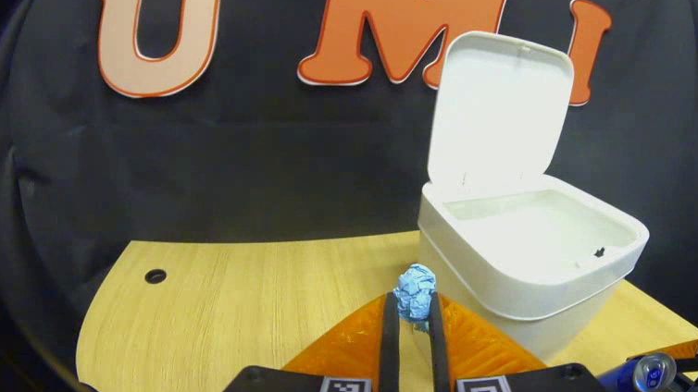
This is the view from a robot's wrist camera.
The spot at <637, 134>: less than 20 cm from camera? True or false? False
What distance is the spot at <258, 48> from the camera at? 38.8 cm
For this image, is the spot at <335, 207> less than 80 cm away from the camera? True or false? True
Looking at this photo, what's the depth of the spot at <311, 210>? 59.8 cm
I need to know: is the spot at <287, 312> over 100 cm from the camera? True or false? False
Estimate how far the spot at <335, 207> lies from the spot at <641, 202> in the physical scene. 84.5 cm
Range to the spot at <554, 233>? 32.8 cm
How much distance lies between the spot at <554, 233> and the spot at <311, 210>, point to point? 44.3 cm
